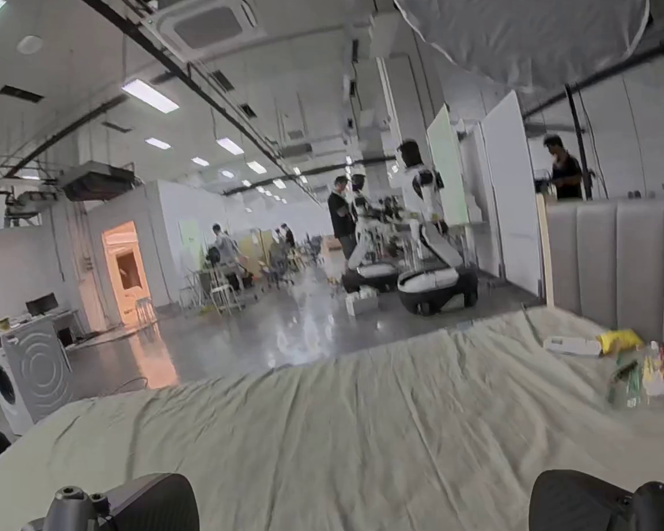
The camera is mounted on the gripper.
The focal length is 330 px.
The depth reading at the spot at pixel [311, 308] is 4.27 meters.
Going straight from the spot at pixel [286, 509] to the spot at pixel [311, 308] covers 3.90 meters.
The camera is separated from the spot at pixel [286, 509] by 0.37 meters.
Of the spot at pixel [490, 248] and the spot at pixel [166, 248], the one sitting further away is the spot at pixel [166, 248].
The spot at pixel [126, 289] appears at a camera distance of 6.69 meters.
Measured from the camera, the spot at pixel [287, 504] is 0.38 meters away.
